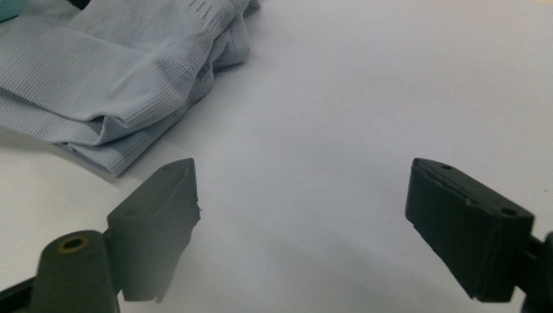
Give the depth of the cloth seen at (119, 67) relative to the camera.
[1] 11.4 cm [2] 18.5 cm
[2]
I want to know how far the spot at (528, 138) is from the camera.
[1] 12.0 cm [2] 17.2 cm [3] 24.5 cm [4] 8.4 cm
[2]
From the camera, how far is the spot at (437, 158)?
[1] 31.1 cm [2] 16.3 cm
[2]
If I'm looking through this camera, how far away is the spot at (114, 261)?
[1] 3.3 cm [2] 6.6 cm [3] 25.6 cm [4] 13.0 cm
[2]
What is the true 3D distance from the cloth seen at (119, 67) to the spot at (114, 261)?
[1] 30.4 cm [2] 15.9 cm
[2]
